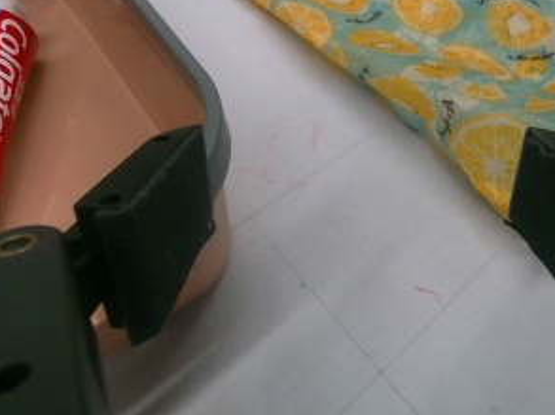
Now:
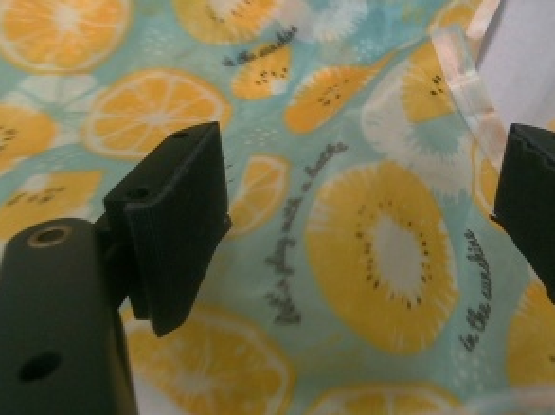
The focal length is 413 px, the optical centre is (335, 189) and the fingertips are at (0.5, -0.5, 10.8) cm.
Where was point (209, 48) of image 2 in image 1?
[502, 46]
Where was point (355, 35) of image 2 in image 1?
out of view
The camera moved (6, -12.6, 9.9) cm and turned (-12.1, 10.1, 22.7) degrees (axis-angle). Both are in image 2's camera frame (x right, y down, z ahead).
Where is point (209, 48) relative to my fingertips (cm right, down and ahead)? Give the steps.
Match in image 1: (502, 46)
Lens distortion: small
Corrected for the turn = (502, 46) rotated by (12.1, -10.1, -22.7) degrees = (349, -95)
Parallax in y = -95 - 48 = -143 px
Pixels from centre = -95 - 189 = -284 px
Depth = (focal length * move down - pixels from centre * move ahead) / parallax = (413 * (-12.6) - (-284) * 9.9) / (-143) = (-5203.8 - (-2811.6)) / (-143) = -2392.2 / (-143) = 16.7 cm
Right of the camera = (x - centre x) * depth / focal length = (209 - 335) * 16.7 / 413 = -5.1 cm
Down from the camera = (y - centre y) * depth / focal length = (48 - 189) * 16.7 / 413 = -5.7 cm
From the fingertips = (right, down, depth) - fingertips = (-5.1, -5.7, 16.7) - (0.5, -0.5, 10.8) = (-5.6, -5.2, 5.9) cm
Between the fingers? no
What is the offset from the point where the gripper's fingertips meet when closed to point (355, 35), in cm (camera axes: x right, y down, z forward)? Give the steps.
Match in image 1: out of view, so can't triangulate
Depth by eye ~ 17.4 cm
Right of the camera = (x - centre x) * depth / focal length = (355 - 335) * 17.4 / 413 = 0.8 cm
Down from the camera = (y - centre y) * depth / focal length = (35 - 189) * 17.4 / 413 = -6.5 cm
From the fingertips = (right, down, depth) - fingertips = (0.8, -6.5, 17.4) - (0.5, -0.5, 10.8) = (0.3, -6.0, 6.6) cm
Between the fingers? no
